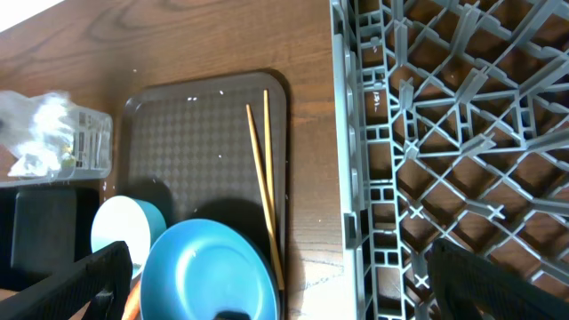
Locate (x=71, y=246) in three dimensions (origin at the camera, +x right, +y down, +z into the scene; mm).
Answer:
(-339, 142, 461)

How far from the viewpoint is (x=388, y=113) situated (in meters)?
0.31

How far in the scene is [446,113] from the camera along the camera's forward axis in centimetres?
29.5

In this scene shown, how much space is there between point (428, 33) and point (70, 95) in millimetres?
627

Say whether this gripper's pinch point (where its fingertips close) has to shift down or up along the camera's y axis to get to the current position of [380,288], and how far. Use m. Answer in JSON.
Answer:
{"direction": "down", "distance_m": 0.106}

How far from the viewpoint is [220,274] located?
39.2 centimetres

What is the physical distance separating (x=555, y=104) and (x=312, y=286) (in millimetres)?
304

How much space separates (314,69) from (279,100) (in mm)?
60

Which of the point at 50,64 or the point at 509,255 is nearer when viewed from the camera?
the point at 509,255

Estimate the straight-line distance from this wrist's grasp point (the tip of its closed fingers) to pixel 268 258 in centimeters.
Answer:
28.8

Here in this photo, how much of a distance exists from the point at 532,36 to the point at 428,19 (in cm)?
9.6

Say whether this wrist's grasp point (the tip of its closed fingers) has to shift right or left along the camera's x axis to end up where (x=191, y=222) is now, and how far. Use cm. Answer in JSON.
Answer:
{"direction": "left", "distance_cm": 11.4}

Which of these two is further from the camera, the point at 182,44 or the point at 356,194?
the point at 182,44

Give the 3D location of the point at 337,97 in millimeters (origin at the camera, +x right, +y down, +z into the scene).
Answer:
(49, -54, 253)

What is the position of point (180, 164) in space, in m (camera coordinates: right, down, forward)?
(-0.153, 0.009, 0.437)

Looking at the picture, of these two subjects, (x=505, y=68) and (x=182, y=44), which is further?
(x=182, y=44)

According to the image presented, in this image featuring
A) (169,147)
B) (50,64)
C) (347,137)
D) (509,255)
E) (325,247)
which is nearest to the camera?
(347,137)

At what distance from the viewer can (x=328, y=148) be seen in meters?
0.35

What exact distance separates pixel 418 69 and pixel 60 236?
0.65 meters

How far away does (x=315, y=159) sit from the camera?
36.0 centimetres

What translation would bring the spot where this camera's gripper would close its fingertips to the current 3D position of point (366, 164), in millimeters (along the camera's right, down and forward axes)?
(93, -28, 221)

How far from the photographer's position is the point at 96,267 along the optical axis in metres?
0.08

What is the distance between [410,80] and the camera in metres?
0.24

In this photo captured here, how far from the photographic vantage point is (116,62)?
51.9 cm

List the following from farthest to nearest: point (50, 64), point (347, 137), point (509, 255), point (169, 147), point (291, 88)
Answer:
point (50, 64)
point (169, 147)
point (291, 88)
point (509, 255)
point (347, 137)

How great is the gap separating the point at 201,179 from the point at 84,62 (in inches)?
14.58

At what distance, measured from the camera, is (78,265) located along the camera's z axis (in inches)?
2.94
